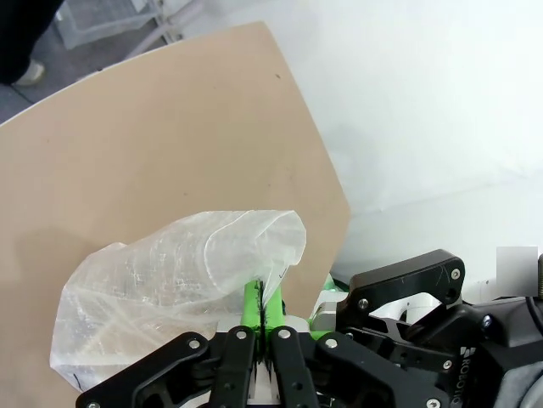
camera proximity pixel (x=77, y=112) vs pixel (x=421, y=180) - pixel (x=77, y=112)
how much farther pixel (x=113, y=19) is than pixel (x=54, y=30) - 0.20 metres
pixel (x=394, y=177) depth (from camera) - 1.23 metres
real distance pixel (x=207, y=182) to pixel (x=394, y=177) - 1.03 metres
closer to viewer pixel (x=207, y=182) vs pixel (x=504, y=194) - pixel (x=207, y=182)
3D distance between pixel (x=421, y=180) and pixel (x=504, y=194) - 0.39 metres
